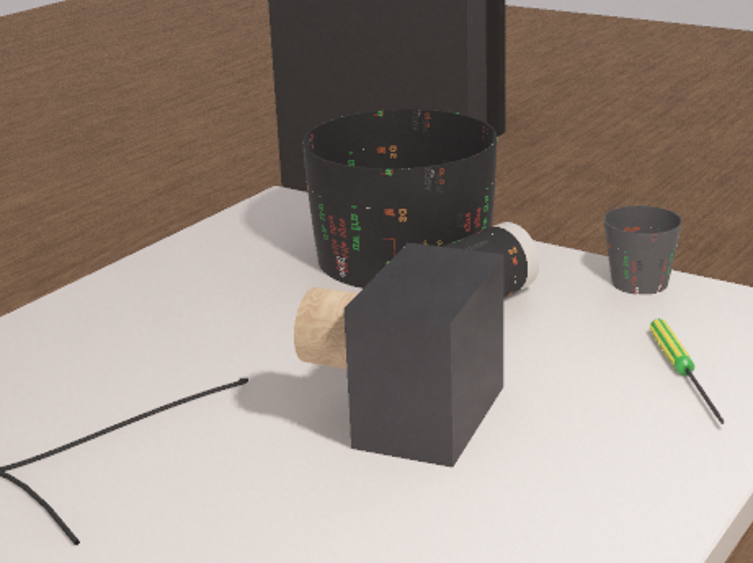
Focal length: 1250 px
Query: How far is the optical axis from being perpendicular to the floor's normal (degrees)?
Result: 24
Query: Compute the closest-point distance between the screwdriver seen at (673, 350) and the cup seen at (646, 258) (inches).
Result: 2.8
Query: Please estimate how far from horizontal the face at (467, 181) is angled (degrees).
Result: 88
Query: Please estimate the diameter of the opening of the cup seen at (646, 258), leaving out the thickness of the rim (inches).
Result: 2.6
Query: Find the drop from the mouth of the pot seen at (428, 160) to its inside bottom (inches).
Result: 4.6
